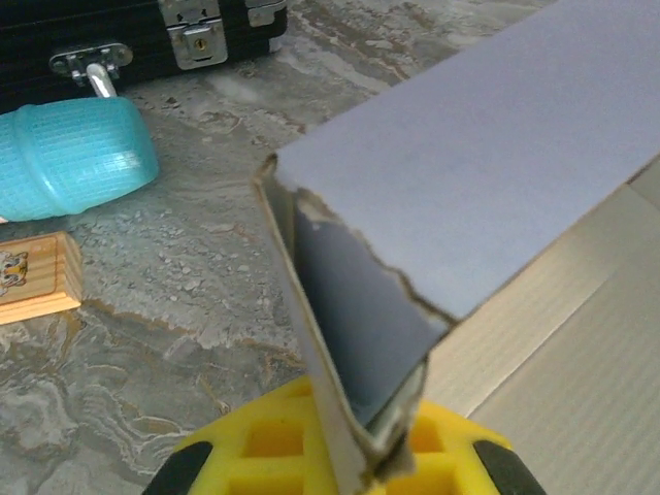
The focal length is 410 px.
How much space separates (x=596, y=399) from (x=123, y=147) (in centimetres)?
21.2

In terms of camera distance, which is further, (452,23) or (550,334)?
(452,23)

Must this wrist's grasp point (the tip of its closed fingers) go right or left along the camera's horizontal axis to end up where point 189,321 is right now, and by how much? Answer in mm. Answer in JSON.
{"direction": "left", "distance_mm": 61}

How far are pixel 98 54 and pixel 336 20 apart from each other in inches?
5.73

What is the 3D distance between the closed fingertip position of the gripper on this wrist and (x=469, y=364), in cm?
8.8

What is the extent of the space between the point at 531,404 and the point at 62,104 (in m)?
0.220

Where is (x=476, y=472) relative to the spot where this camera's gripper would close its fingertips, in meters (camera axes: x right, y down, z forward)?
(0.018, -0.004, -0.038)

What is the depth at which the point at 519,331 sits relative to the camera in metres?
0.168

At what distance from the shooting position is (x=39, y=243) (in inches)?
6.34

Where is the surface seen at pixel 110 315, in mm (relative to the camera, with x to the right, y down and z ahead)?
(-92, 27, 164)

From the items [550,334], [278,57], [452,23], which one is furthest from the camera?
[452,23]

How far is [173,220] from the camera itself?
0.611ft

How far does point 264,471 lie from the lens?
58 mm

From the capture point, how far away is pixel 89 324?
16.2 centimetres

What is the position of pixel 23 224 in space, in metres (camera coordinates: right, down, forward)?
(-0.138, -0.011, 0.177)

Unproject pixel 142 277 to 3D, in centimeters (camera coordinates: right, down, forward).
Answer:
(-8.2, 1.3, 17.2)

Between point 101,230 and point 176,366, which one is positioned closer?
point 176,366

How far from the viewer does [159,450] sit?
0.470 feet

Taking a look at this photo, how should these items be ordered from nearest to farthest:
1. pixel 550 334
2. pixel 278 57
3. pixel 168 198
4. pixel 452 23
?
pixel 550 334
pixel 168 198
pixel 278 57
pixel 452 23

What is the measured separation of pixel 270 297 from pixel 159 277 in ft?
0.160

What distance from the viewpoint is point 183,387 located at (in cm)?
15.4

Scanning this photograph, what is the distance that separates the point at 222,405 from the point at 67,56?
0.170 meters

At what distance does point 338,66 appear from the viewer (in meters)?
0.241

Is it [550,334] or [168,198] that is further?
[168,198]

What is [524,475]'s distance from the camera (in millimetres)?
54

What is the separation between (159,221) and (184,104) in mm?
74

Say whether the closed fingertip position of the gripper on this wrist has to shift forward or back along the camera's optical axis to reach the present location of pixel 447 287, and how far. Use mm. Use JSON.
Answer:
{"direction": "back", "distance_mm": 45}
